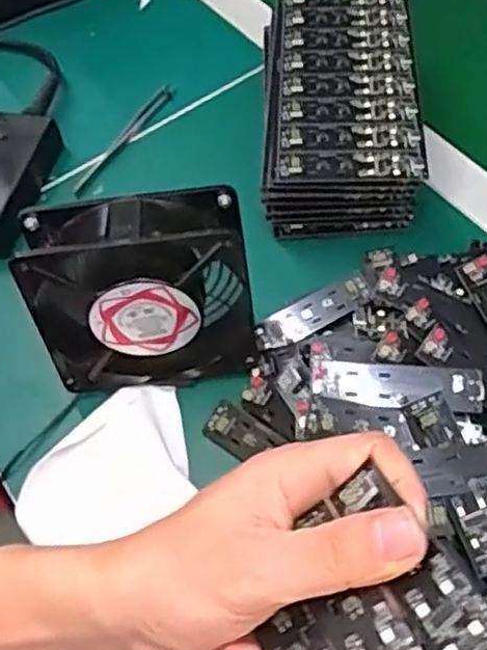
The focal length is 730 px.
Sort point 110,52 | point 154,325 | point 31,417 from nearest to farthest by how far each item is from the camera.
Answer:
point 154,325, point 31,417, point 110,52

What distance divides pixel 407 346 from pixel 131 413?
0.174 m

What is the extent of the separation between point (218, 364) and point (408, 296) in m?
0.123

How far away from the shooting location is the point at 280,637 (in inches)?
10.50

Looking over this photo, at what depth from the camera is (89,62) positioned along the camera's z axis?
653 mm

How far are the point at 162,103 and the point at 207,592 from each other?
0.434 m

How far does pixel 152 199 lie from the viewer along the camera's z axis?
0.390m

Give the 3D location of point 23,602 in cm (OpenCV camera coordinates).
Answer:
(-8.6, 10.8, 29.9)

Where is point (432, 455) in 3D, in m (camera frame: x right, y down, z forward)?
(0.096, 0.065, 0.371)

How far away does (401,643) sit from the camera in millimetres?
239

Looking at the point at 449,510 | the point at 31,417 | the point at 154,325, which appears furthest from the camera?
the point at 31,417

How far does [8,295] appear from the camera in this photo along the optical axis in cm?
51.1

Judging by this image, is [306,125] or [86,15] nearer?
[306,125]

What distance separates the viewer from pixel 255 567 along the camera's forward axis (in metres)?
0.258

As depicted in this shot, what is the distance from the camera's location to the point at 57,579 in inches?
11.57

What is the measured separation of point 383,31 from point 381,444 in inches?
14.09

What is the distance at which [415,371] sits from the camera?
399 millimetres

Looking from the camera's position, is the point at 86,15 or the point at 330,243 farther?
the point at 86,15

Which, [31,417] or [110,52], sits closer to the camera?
[31,417]

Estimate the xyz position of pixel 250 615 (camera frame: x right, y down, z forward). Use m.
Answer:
(0.003, 0.100, 0.262)

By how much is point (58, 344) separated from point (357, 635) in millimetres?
250

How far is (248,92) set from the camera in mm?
608

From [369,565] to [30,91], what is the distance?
1.655ft
